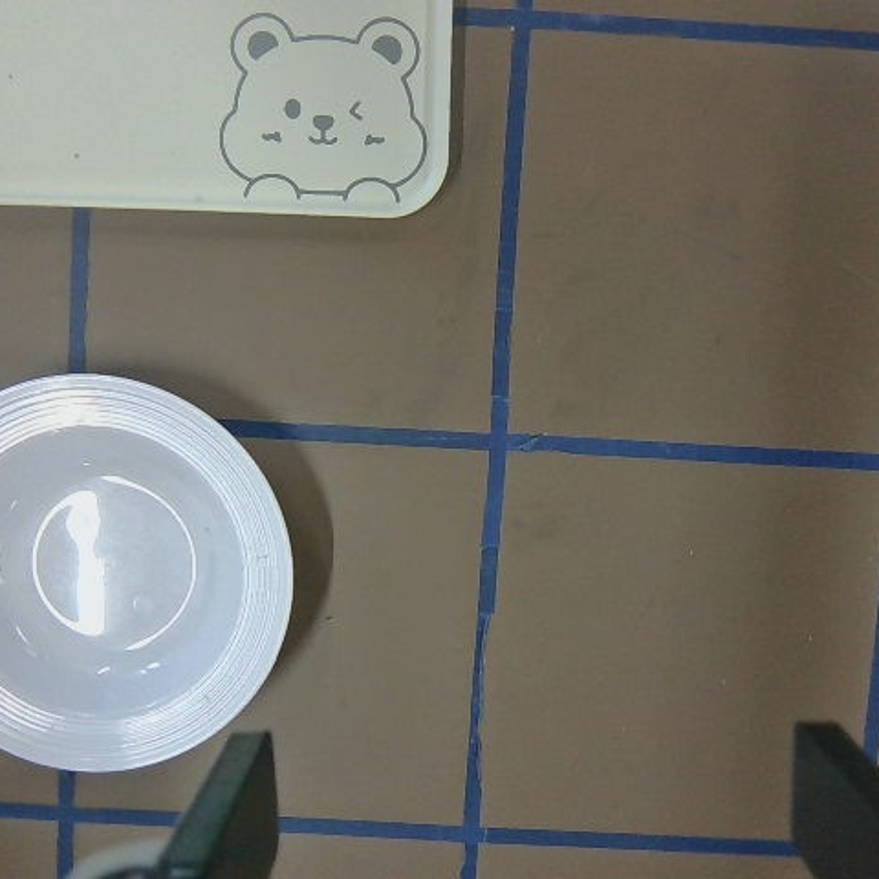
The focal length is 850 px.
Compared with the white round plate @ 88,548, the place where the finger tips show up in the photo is lower.
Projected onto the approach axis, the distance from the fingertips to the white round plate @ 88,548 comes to 13in.
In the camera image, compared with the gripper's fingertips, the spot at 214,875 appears lower.
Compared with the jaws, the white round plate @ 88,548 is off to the left.
